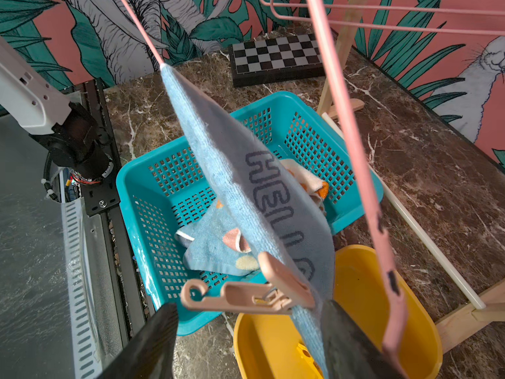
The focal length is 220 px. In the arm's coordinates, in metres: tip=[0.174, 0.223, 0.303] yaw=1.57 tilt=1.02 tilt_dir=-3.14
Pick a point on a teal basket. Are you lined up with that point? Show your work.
Teal basket: pixel (166, 193)
Where the gripper would land, going straight down: (247, 313)
Error right in the image: about -0.159 m
Error up in the image: about 0.208 m
Image right, in the arm's axes = (cos(yaw), sin(yaw)) = (cos(1.57), sin(1.57)) = (0.001, 1.000)
Image up, in the arm's axes = (-sin(yaw), cos(yaw)) = (-1.000, 0.001)
Move = error right * image right + error up * image up = -0.159 * (0.001, 1.000) + 0.208 * (-1.000, 0.001) = (-0.208, -0.159) m
Goal = tip + move = (0.174, 0.223) + (-0.208, -0.159) = (-0.034, 0.064) m
Distance to move = sqrt((-0.208)^2 + (-0.159)^2) = 0.262 m
Lined up (within 0.02 m)? 0.262 >= 0.02, so no
